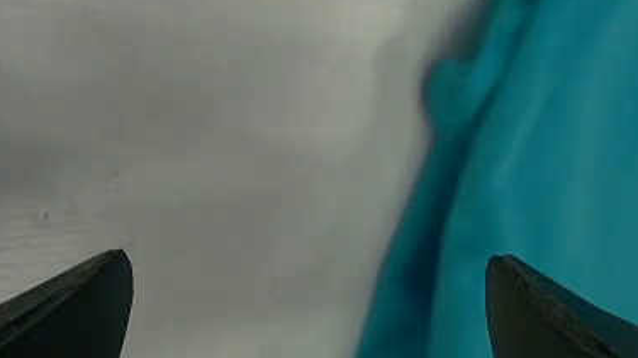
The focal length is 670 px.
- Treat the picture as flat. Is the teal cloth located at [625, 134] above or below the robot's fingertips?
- The teal cloth located at [625, 134] appears above the robot's fingertips in the picture.
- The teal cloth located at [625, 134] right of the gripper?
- yes
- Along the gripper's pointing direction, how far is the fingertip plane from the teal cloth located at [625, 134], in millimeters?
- Moving straight along its axis, the tool tip reaches the level of the teal cloth located at [625, 134] after 94 millimeters.
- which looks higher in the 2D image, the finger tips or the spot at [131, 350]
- The finger tips are higher in the 2D image.
